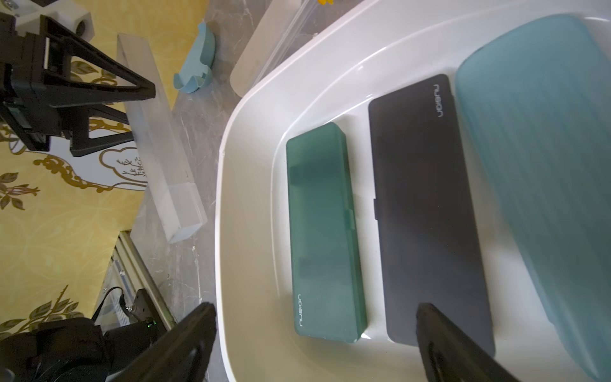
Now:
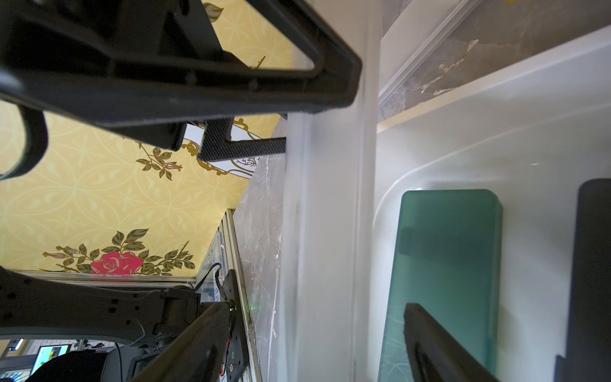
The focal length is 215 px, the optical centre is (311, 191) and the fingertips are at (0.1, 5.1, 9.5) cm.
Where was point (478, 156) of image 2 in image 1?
[326, 102]
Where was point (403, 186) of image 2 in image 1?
[288, 140]
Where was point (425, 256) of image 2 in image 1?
[306, 181]
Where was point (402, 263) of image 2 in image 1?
[294, 192]
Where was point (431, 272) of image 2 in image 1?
[311, 188]
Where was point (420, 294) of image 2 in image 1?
[307, 208]
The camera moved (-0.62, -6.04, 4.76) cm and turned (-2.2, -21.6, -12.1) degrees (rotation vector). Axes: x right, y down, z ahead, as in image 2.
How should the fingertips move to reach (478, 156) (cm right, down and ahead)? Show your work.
Same point in image 1: (326, 102)
Lens distortion: small, but non-square pixels can throw off triangulation
Depth by eye ≈ 16.6 cm
Right of the camera = (x - centre x) · depth / focal length = (478 - 311) · 16.6 / 215 = 12.9 cm
Down from the camera = (y - centre y) · depth / focal length = (156 - 191) · 16.6 / 215 = -2.7 cm
From the fingertips = (right, down, depth) - fingertips = (12.9, -2.7, 16.6) - (0.1, 5.1, 9.5) = (12.8, -7.8, 7.1) cm
Would the fingertips close on that exact spot? no
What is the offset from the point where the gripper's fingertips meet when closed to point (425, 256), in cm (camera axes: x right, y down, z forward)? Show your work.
Same point in image 1: (306, 181)
Lens distortion: small
Without the rotation = (306, 181) rotated by (2.2, 21.6, 12.1) degrees = (393, 180)
Shift in y = 180 - 256 = -76 px
Pixels from centre = 180 - 191 = -11 px
Depth = (focal length · move down - pixels from centre · move ahead) / shift = (215 · (-6.04) - (-11) · 4.76) / (-76) = (-1298.6 - (-52.36)) / (-76) = -1246.24 / (-76) = 16.4 cm
Right of the camera ≈ 8.7 cm
Down from the camera ≈ 4.6 cm
From the fingertips = (right, down, depth) - fingertips = (8.7, 4.6, 16.4) - (0.1, 5.1, 9.5) = (8.6, -0.5, 6.9) cm
Would the fingertips close on that exact spot? no
